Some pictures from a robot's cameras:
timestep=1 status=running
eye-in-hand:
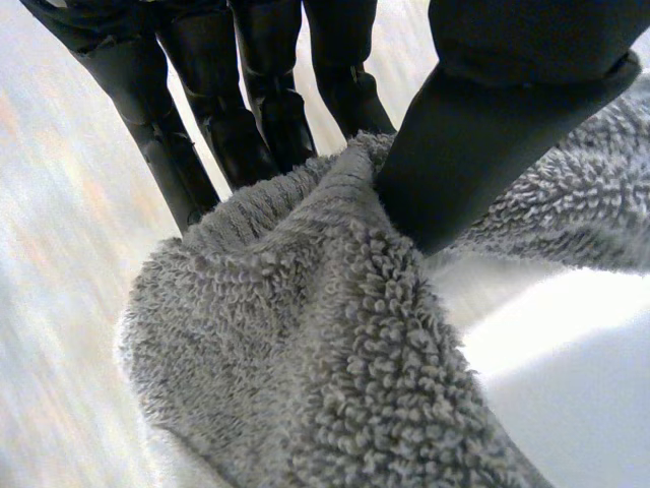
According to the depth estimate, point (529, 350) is 56.4 centimetres from the camera.
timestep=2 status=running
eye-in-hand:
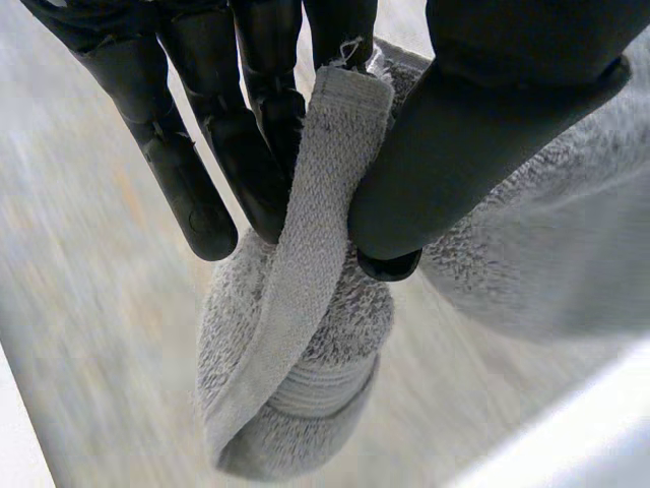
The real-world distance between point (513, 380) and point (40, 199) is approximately 75.6 centimetres.
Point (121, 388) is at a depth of 52.7 centimetres.
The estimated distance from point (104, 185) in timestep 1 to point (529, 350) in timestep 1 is 62.7 centimetres.
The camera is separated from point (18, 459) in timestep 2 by 44.3 centimetres.
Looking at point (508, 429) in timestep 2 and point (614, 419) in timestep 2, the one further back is point (508, 429) in timestep 2.
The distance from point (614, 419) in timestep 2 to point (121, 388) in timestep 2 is 64.1 centimetres.
